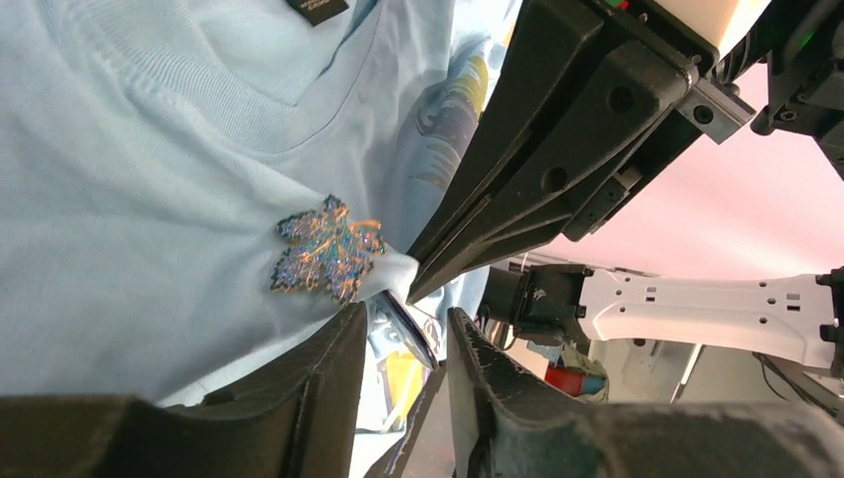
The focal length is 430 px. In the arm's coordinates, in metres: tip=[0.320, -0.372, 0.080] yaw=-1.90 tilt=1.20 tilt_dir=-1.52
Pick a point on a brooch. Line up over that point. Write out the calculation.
Brooch: at (326, 261)
Going straight down, the gripper lands at: (347, 296)
Offset right in the picture ≈ 0.004 m
Offset up in the picture ≈ 0.011 m
Picture right, in the arm's axes = (cos(yaw), sin(yaw)) = (cos(-1.90), sin(-1.90)) = (-0.323, -0.946)
Picture up, in the arm's axes = (-sin(yaw), cos(yaw)) = (0.946, -0.323)
Move = offset right · picture right + offset up · picture up = 0.004 · (-0.323, -0.946) + 0.011 · (0.946, -0.323) = (0.009, -0.007) m
New position = tip + move = (0.320, -0.372) + (0.009, -0.007) = (0.329, -0.379) m
Distance to move = √(0.009² + (-0.007)²) = 0.011 m
Lined up to begin with (within 0.02 m)? 0.011 < 0.02, so yes
